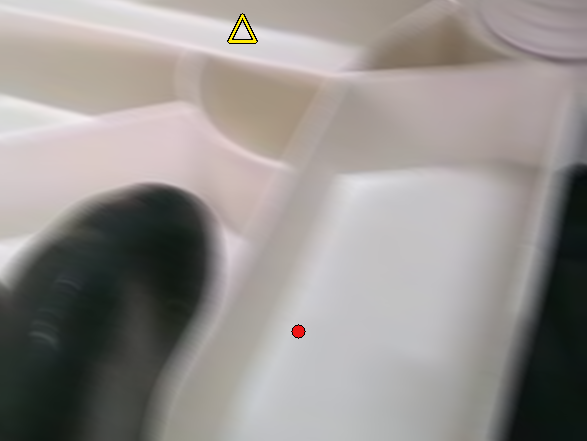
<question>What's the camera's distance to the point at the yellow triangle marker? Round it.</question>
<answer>Its depth is about 23cm.</answer>
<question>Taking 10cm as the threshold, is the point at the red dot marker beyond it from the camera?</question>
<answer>yep</answer>
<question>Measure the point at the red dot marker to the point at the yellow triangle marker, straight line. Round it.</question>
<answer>About 10cm apart.</answer>
